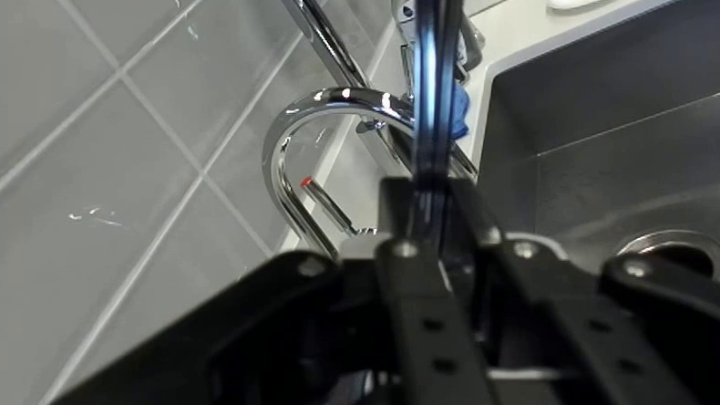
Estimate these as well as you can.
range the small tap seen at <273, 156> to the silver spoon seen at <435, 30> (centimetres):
33.3
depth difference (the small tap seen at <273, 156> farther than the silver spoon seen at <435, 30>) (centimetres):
32.4
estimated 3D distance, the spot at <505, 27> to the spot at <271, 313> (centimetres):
92.8
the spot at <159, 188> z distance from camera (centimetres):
49.3
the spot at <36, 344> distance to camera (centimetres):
38.4
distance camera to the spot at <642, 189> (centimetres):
82.3
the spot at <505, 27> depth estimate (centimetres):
96.6
